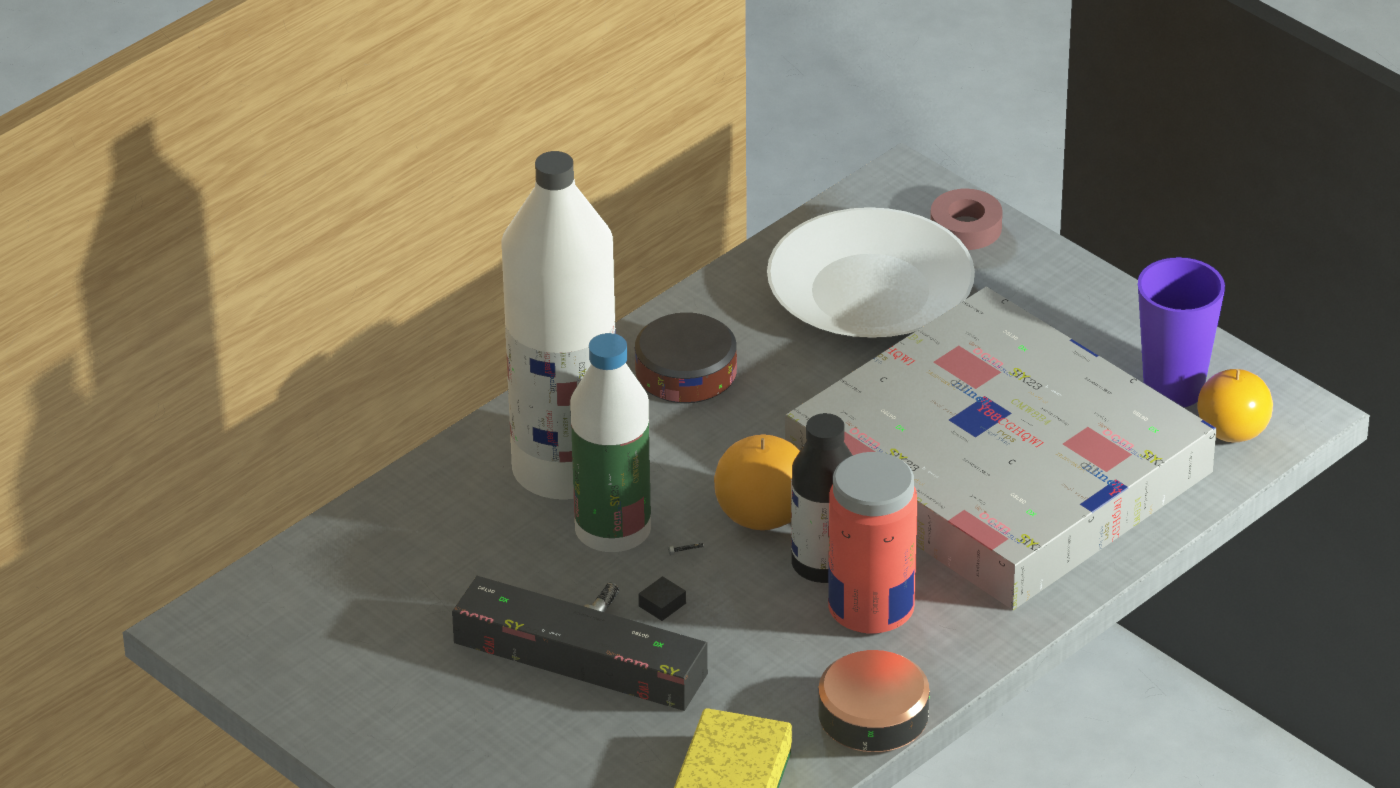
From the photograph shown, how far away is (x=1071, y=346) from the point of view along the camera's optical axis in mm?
3951

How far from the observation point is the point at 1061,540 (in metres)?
3.78

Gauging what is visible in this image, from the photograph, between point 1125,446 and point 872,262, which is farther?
point 872,262

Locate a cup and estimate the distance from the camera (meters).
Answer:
(1178, 325), 3.895 meters

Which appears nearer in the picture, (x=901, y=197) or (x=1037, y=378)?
(x=1037, y=378)

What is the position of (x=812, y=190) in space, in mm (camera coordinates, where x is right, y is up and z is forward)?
(125, 226, 5310)

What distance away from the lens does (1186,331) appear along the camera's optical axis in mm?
3900

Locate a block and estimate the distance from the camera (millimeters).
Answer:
[662,598], 3772 millimeters

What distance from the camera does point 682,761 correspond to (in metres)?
3.65

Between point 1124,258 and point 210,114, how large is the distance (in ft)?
3.30

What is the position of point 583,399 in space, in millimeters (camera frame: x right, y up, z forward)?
(-92, -4, 3753)

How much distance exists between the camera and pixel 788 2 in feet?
18.32

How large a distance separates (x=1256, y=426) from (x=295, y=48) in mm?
845

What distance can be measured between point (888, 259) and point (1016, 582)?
44.9 centimetres

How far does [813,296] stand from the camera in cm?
407.5

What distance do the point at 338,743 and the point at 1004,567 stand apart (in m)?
0.54

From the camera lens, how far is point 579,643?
3.70m

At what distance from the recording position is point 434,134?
410.1 centimetres
